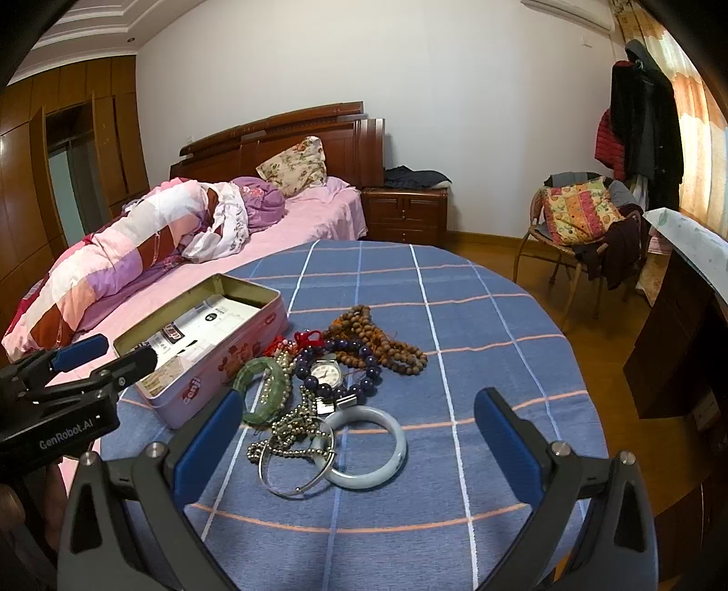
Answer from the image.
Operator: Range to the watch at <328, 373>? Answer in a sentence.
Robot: From the viewpoint of this photo, the watch at <328, 373> is 26.1 centimeters away.
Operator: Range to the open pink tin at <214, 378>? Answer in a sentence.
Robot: From the viewpoint of this photo, the open pink tin at <214, 378> is 25.1 centimeters away.
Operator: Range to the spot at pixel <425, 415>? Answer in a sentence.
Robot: From the viewpoint of this photo, the spot at pixel <425, 415> is 22.4 centimeters away.
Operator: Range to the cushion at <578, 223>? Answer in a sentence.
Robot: From the viewpoint of this photo, the cushion at <578, 223> is 92.9 centimeters away.
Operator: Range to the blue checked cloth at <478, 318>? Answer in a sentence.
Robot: From the viewpoint of this photo, the blue checked cloth at <478, 318> is 31.7 centimeters away.
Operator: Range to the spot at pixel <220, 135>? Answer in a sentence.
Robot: From the viewpoint of this photo, the spot at pixel <220, 135> is 179.4 centimeters away.
